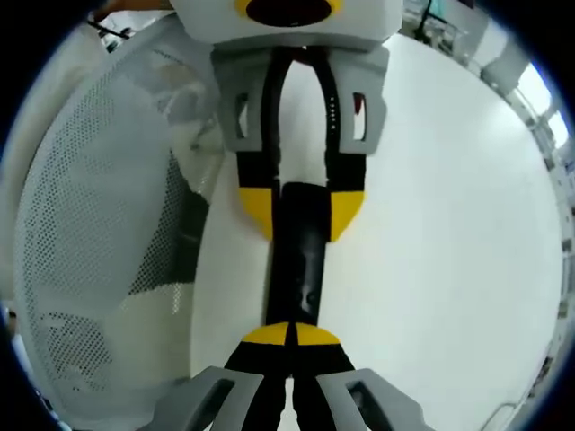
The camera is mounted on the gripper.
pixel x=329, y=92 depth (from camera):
8 centimetres
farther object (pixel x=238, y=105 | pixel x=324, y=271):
pixel x=324, y=271
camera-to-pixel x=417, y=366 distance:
12 centimetres
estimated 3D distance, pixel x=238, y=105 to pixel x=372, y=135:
8 centimetres
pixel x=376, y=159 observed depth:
16 centimetres
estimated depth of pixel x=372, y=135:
9 centimetres
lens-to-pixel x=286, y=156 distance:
17 centimetres
